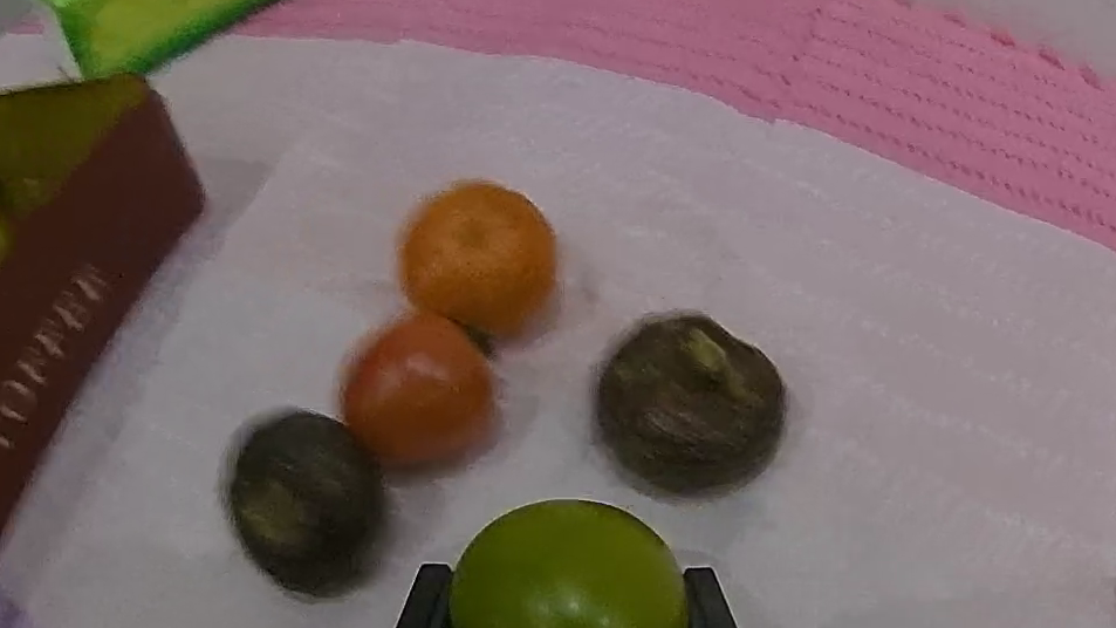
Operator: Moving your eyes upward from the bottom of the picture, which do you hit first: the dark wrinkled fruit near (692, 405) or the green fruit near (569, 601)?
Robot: the green fruit
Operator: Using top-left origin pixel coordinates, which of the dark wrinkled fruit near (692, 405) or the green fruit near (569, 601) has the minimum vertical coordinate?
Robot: the dark wrinkled fruit
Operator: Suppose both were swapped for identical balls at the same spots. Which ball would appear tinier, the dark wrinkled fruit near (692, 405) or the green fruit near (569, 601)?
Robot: the dark wrinkled fruit
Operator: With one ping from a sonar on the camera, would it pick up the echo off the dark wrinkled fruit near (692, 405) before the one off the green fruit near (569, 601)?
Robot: no
